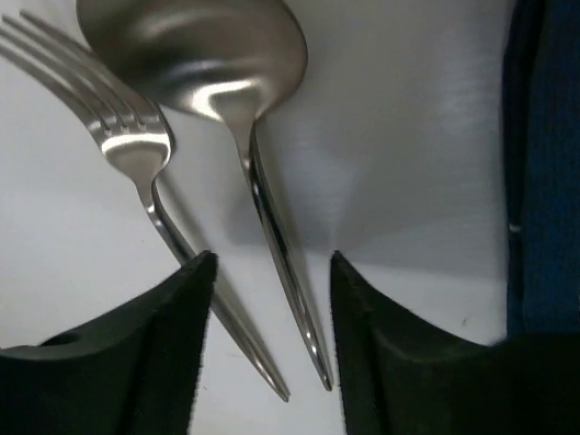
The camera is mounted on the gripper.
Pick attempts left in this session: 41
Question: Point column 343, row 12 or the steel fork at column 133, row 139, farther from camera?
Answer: It's the steel fork at column 133, row 139.

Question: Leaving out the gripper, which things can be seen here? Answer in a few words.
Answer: Fork, large spoon, dark blue fabric

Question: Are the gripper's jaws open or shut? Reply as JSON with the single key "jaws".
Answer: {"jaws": "open"}

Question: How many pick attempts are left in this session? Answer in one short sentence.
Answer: There are 41 pick attempts left.

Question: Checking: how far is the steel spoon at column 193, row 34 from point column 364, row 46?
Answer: Looks like 3.9 centimetres.

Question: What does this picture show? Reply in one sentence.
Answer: A metal fork and a large metal spoon lie on a white surface beside some dark blue fabric, with two black gripper fingers reaching in from below.

